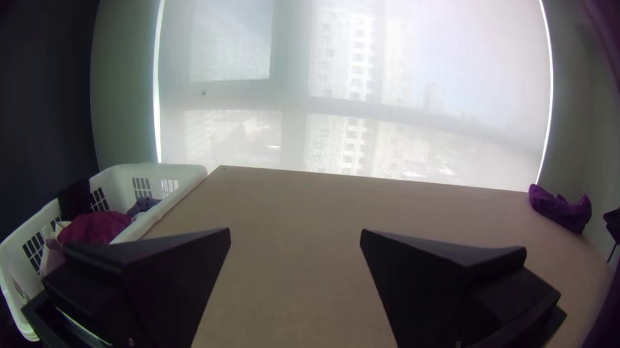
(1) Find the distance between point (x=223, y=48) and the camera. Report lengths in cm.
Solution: 65 cm
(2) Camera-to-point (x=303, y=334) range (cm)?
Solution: 17 cm
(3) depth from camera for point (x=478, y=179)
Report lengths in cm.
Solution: 70 cm
